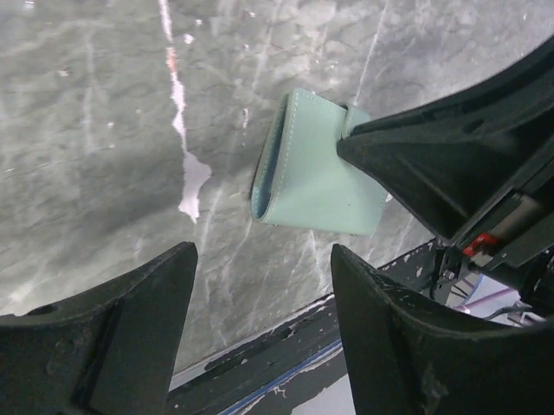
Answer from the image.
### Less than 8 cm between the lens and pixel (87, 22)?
no

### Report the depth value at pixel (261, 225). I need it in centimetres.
21.7 cm

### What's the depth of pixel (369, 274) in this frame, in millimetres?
112 mm

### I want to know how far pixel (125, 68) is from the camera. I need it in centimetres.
14.3 cm

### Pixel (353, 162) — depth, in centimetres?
19.6 cm

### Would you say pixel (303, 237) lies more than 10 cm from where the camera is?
yes

